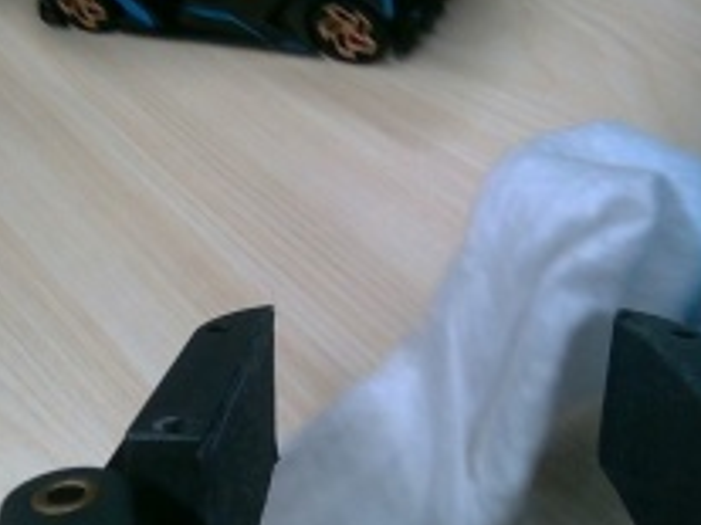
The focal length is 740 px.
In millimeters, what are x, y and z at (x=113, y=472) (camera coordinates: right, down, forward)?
(-23, 20, 69)

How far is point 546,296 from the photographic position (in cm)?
10.7

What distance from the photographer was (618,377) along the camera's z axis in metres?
0.094

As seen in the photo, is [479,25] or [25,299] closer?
[25,299]

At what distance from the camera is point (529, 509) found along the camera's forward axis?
13.5 centimetres

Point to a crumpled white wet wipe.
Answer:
(465, 462)

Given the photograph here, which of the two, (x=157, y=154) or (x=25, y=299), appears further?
(x=157, y=154)

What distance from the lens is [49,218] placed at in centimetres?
19.8

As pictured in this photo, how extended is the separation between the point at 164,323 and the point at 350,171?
0.060 meters

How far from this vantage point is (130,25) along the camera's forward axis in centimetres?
23.4

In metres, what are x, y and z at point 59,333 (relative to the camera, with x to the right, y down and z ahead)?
(-0.069, 0.017, 0.176)

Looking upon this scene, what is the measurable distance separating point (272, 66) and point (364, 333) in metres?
0.095

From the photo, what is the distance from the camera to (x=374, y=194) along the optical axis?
0.604 feet

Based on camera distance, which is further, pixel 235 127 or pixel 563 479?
pixel 235 127

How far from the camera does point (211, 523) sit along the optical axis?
7.1 cm

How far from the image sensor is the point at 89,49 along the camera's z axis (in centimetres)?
23.8

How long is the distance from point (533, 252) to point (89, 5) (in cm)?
18.3

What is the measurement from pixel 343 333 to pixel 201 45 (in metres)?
0.114
